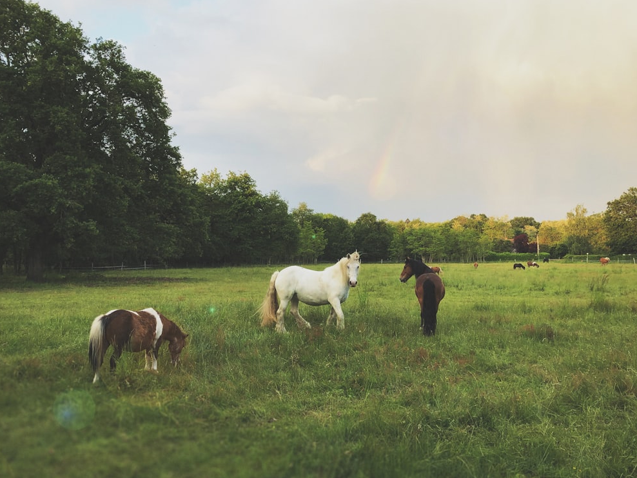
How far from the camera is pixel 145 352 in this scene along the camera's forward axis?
18.0 ft

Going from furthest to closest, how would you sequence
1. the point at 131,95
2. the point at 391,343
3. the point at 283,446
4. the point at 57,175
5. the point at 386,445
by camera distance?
the point at 131,95 → the point at 57,175 → the point at 391,343 → the point at 386,445 → the point at 283,446

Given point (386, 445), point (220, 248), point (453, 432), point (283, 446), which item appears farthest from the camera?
point (220, 248)

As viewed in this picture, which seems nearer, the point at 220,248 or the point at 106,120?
the point at 106,120

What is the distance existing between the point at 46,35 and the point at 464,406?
92.9ft

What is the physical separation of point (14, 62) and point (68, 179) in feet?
24.9

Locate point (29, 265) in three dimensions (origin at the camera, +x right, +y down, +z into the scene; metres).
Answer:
(-18.62, 1.71, 23.79)

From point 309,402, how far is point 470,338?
5552mm

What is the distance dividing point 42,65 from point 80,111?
10.3ft

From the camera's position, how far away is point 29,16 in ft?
72.5

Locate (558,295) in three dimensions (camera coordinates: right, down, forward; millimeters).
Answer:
(12137, 2885, 19347)

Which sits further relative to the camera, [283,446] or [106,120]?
[106,120]

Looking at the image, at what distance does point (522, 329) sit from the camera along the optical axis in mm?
10000

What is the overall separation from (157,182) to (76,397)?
90.5 ft

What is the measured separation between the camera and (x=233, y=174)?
5987 cm

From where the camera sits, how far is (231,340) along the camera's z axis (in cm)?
760

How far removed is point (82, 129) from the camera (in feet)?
79.1

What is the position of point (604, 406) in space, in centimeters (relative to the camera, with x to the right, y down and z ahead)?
(429, 251, 574)

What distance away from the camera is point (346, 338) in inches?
331

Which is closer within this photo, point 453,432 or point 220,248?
point 453,432

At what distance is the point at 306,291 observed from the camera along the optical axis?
9.67 m

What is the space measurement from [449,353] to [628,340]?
479 cm

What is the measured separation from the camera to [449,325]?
10.7 metres
